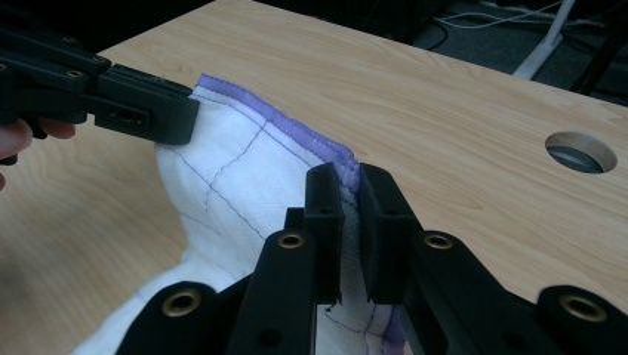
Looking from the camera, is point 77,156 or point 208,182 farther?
point 77,156

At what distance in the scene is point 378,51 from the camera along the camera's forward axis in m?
0.399

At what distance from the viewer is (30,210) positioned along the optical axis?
26.5cm

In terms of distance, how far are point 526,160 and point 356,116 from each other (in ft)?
0.496

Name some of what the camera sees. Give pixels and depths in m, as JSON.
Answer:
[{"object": "cloth", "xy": [230, 166], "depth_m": 0.130}]

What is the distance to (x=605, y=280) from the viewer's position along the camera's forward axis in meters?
0.195

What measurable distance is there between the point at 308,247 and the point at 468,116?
290 mm

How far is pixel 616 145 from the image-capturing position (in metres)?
0.268

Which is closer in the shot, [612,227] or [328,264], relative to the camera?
[328,264]

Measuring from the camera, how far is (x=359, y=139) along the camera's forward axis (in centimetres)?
29.4

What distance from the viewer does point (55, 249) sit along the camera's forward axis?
0.781 ft

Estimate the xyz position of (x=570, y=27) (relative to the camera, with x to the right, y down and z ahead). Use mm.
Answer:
(1303, -760, 1618)

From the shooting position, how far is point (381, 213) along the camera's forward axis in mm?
75

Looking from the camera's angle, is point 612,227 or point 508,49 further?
point 508,49

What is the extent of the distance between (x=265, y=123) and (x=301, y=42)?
0.337m

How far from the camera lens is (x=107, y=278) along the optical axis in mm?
219

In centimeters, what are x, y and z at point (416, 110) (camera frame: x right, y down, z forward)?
(10.2, -6.6, 31.6)

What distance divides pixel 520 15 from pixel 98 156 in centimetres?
201.1
